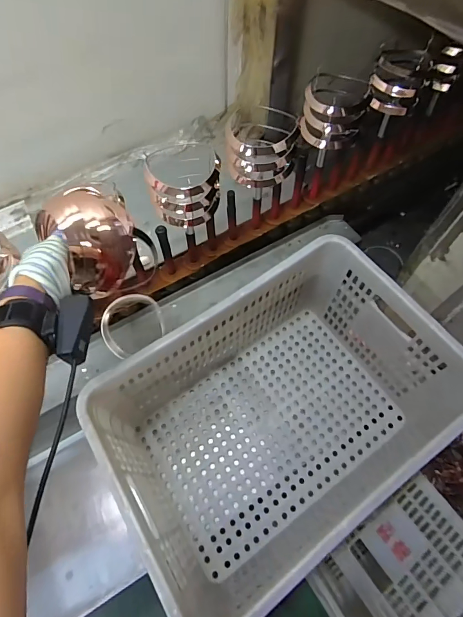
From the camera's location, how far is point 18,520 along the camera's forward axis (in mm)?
275

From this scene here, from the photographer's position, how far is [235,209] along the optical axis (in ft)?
2.322

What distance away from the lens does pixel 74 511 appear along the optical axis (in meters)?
0.734

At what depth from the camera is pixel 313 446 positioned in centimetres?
78.6

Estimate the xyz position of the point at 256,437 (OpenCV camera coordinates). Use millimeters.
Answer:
(50, 260, 800)

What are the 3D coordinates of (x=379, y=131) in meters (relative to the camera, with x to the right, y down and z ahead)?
(0.312, -0.376, 0.773)

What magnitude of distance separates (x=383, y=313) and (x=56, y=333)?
547mm

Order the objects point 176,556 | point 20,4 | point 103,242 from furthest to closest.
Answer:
point 20,4 > point 176,556 > point 103,242

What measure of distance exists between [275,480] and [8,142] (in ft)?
3.007

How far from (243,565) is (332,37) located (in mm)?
1168

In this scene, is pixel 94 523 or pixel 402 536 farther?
pixel 402 536

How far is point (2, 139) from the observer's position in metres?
0.789

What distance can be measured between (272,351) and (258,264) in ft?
0.687

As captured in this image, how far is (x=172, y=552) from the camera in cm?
56.7

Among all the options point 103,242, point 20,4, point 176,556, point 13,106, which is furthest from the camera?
point 13,106

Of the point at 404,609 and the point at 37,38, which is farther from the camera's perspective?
the point at 404,609

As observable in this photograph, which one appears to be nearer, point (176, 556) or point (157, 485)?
point (176, 556)

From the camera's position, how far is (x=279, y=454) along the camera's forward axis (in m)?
0.782

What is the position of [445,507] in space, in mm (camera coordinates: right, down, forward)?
(472, 434, 897)

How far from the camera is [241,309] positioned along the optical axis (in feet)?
2.199

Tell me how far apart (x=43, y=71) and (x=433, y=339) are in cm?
91.9

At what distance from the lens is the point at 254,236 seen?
786 millimetres

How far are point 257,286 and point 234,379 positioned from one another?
0.281 m
